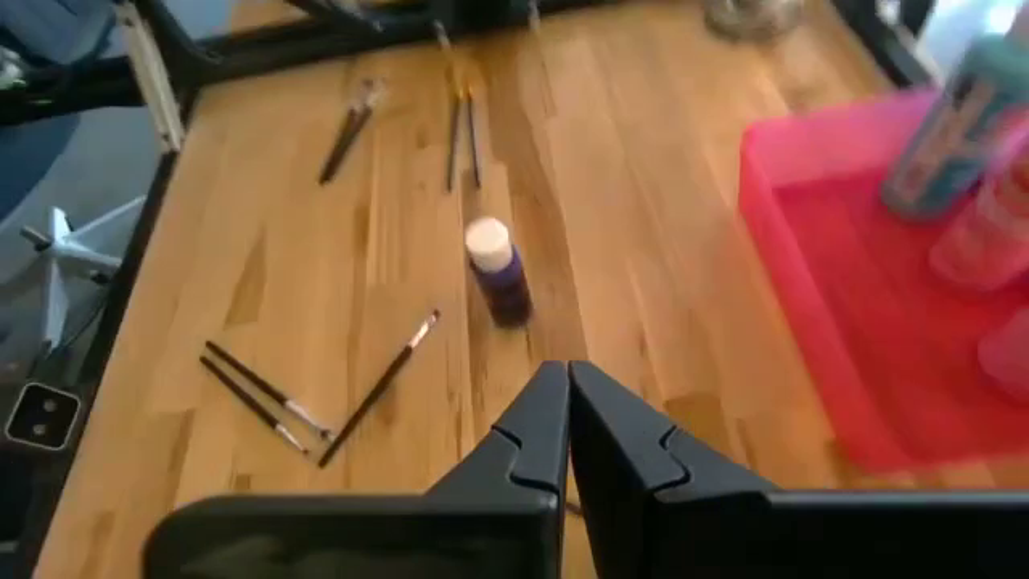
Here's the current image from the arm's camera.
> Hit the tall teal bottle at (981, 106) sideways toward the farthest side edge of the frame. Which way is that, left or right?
left
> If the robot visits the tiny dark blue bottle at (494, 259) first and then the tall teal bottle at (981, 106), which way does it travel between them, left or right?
right
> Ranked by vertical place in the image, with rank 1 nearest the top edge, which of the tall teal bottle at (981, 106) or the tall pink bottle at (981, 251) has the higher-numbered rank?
the tall pink bottle
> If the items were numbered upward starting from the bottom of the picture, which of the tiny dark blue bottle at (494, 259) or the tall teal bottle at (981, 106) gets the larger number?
the tall teal bottle
